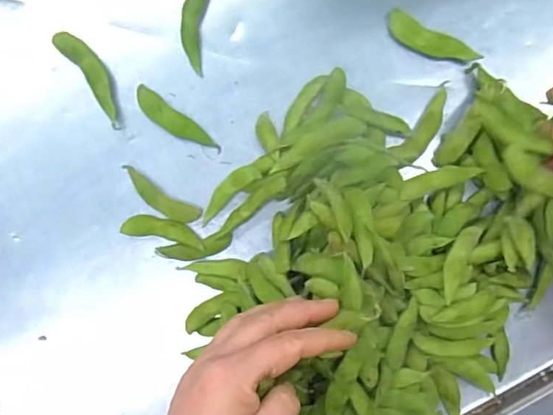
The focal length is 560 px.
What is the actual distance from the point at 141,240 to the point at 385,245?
6.83 inches

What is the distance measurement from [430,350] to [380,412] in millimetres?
55

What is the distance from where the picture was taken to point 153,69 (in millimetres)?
415

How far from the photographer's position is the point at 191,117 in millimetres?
408

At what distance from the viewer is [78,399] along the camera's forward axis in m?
0.404

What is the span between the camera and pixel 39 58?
0.417 metres

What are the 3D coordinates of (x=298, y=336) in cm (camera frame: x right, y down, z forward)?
(1.2, 6.9, 29.2)

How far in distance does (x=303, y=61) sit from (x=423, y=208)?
13.1cm

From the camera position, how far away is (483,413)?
39.8 centimetres

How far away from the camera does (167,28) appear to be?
41.5 cm

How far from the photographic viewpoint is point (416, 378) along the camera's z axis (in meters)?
0.377

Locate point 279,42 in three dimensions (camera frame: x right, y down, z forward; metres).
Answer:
(0.002, -0.111, 0.417)

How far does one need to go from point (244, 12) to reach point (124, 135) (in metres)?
0.119

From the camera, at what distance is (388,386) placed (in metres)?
0.374

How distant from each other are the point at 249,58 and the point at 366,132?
0.323ft

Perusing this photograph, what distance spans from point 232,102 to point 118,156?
0.291 feet

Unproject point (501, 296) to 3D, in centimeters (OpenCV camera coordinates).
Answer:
(15.2, 6.2, 37.4)

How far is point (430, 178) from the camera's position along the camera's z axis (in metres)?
0.383
